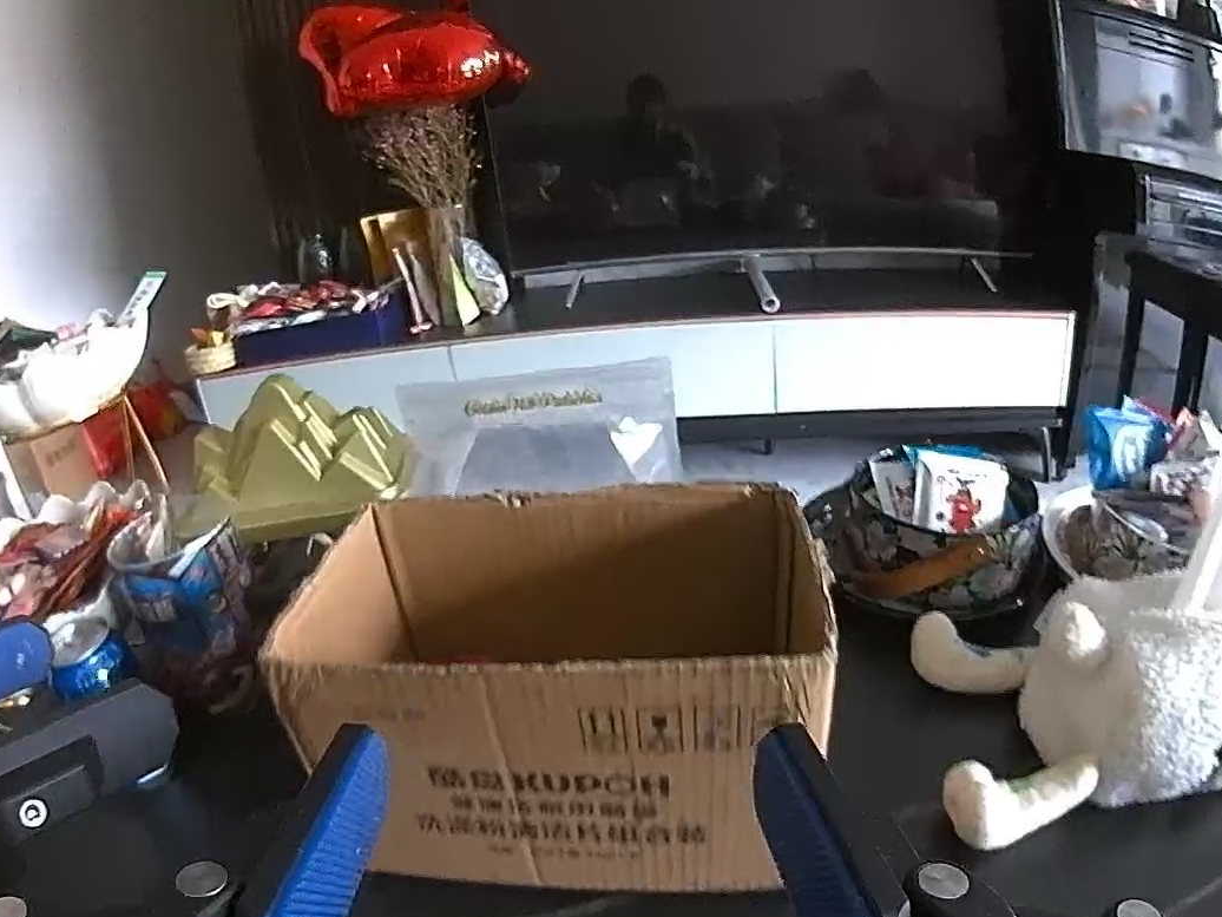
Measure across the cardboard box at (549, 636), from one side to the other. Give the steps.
Real size: about 20.1 cm
Opposite edges: (549, 496), (549, 885)
Size in the image = 885 - 496 = 389 px
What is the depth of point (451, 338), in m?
1.436
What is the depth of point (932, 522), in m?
0.455
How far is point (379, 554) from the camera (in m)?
0.411
